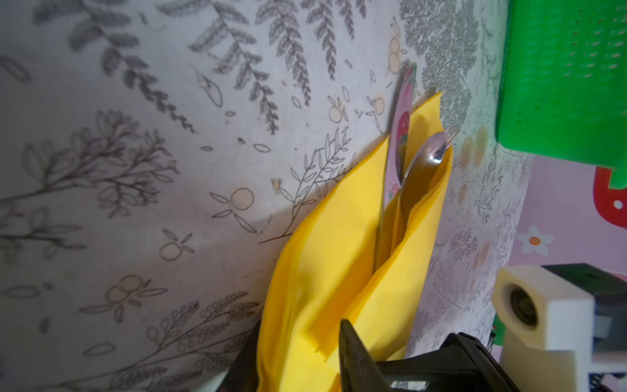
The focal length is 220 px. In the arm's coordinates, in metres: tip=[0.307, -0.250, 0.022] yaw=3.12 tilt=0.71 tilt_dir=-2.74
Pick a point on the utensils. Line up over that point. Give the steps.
Utensils: pixel (428, 154)
Going straight down, the gripper lands at: (296, 326)
Gap right in the picture: about 0.097 m
Gap up in the picture: about 0.071 m
Picture right, in the arm's axes = (cos(yaw), sin(yaw)) = (cos(3.12), sin(3.12)) = (-1.000, 0.022)
Picture up, in the arm's axes = (-sin(yaw), cos(yaw)) = (-0.022, -1.000)
Move = gap right * picture right + gap up * picture up = 0.097 * (-1.000, 0.022) + 0.071 * (-0.022, -1.000) = (-0.099, -0.069) m
New position = tip + move = (0.307, -0.250) + (-0.099, -0.069) = (0.208, -0.319) m
Distance to move = sqrt((-0.099)^2 + (-0.069)^2) = 0.121 m
Lined up before the move (within 0.02 m)? 0.121 >= 0.02, so no
